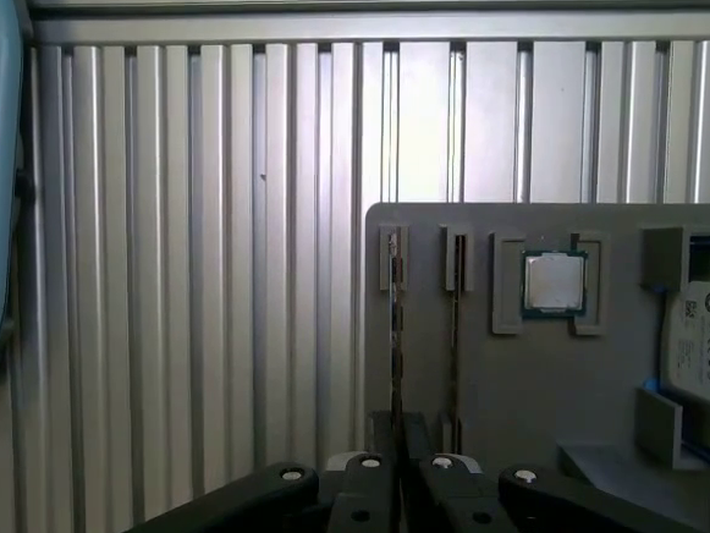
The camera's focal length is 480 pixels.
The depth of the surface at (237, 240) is 30 centimetres.
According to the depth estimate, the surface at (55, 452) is 31 centimetres from the camera.
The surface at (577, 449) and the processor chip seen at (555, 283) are 10 centimetres apart.
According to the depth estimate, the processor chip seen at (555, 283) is 27 centimetres from the camera.
